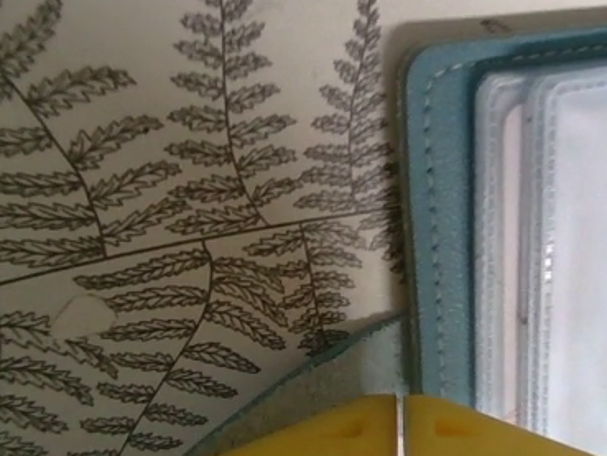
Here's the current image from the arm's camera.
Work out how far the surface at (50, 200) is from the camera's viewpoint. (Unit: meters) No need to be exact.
It's roughly 0.08 m from the lens.
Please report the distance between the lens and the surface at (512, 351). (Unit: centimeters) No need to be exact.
Close to 10 cm.
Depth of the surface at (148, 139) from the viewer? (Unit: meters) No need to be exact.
0.08 m or so.
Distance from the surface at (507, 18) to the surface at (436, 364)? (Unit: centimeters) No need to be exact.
Just about 5 cm.
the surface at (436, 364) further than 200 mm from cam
No.
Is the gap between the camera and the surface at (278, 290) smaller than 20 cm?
Yes.
